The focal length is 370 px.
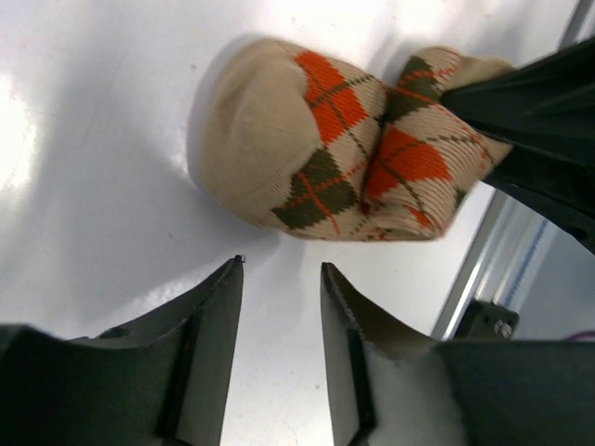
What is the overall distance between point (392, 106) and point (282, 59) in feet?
0.194

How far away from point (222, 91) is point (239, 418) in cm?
16.4

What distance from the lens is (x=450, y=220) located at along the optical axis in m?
0.148

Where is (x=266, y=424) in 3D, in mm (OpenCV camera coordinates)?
(-17, 112, 204)

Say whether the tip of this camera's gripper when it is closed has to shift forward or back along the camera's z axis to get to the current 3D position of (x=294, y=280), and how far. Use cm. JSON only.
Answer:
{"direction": "forward", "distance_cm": 3.4}

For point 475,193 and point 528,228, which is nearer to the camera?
point 475,193

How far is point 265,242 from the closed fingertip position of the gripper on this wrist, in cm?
2.3

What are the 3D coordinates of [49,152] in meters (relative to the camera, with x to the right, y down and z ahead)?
(-0.079, -0.023, 0.116)

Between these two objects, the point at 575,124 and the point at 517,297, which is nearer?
the point at 575,124

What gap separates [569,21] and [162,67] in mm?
265

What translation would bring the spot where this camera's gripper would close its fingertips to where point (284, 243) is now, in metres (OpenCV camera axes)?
(0.000, -0.009, 0.025)

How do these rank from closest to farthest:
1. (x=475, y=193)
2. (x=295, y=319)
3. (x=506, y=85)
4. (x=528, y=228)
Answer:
(x=506, y=85) < (x=295, y=319) < (x=475, y=193) < (x=528, y=228)

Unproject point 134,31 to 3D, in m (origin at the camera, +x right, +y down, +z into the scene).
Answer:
(-0.053, -0.064, 0.118)

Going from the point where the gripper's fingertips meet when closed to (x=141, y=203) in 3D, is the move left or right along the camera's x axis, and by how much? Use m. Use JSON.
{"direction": "left", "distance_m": 0.052}

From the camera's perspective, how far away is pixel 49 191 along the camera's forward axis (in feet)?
0.391

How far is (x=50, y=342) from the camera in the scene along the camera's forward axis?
0.039 metres

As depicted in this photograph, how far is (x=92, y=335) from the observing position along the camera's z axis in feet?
0.460

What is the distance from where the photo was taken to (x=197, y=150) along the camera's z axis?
140 mm

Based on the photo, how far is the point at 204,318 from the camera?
0.286 ft

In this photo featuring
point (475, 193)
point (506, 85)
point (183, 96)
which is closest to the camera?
point (183, 96)

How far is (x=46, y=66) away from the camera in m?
0.109

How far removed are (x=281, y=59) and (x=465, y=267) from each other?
20.7 centimetres

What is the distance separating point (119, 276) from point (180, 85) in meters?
0.075

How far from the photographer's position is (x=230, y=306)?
0.117 metres

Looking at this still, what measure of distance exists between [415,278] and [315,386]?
9.2 cm

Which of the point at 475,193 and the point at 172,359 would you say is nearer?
the point at 172,359

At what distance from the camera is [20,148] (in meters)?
0.112
